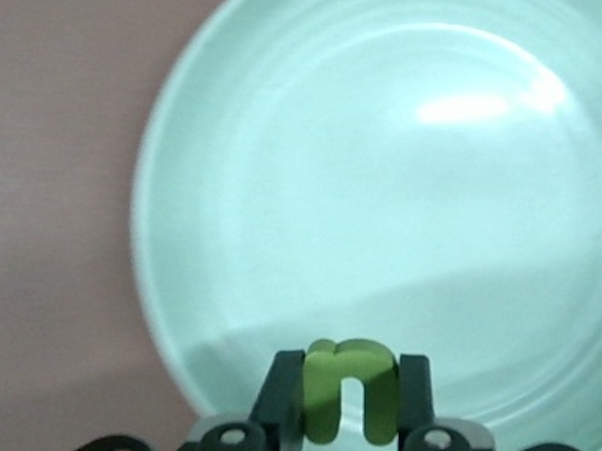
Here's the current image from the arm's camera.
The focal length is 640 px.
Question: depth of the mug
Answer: This image doesn't seem to have a mug in it.

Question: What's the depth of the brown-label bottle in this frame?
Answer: I can't tell, because I don't see any brown-label bottle.

Question: I want to know how far pixel (36, 141) is from the camera.
Answer: I'd estimate 23.0 cm.

